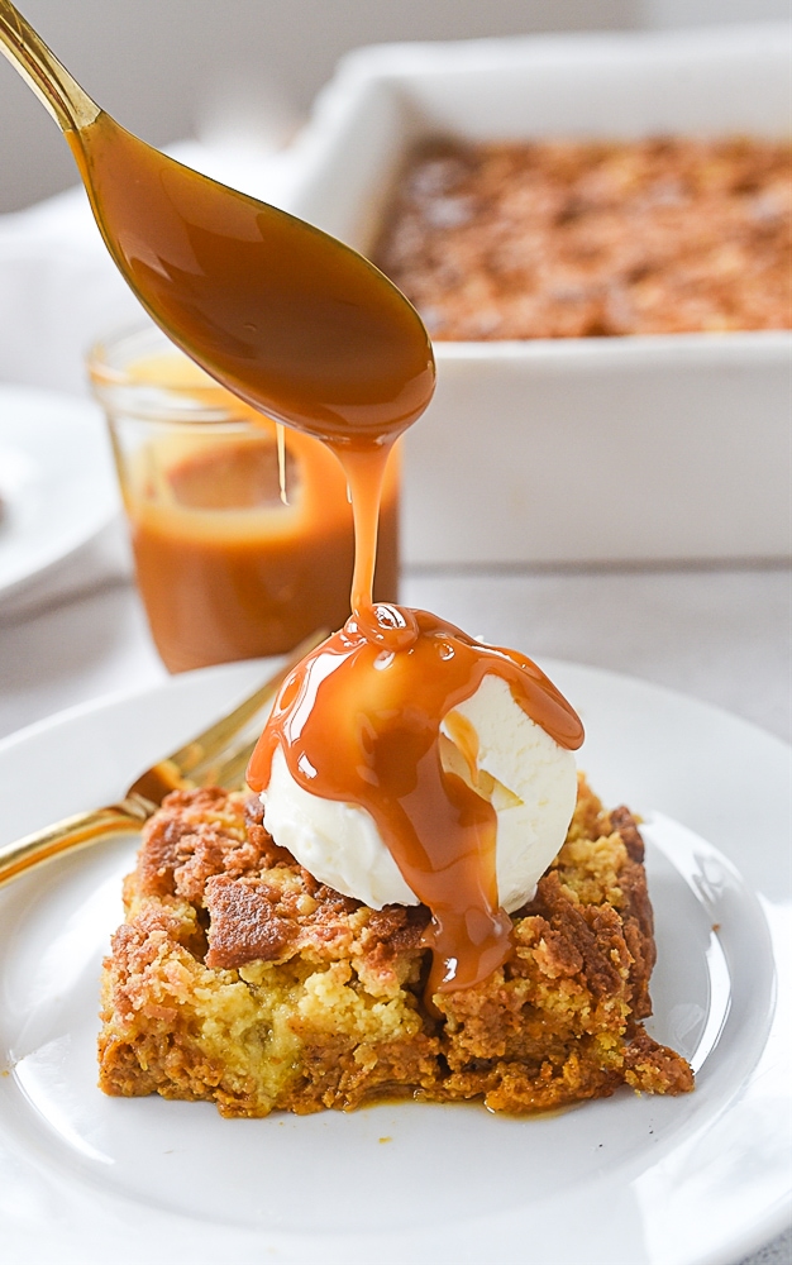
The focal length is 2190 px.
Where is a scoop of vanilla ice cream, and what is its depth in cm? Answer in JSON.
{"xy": [483, 764], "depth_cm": 35.8}
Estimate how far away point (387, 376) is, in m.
0.354
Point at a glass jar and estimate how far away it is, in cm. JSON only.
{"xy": [228, 510], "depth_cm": 47.9}
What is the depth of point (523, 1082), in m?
0.351
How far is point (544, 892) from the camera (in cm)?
36.5
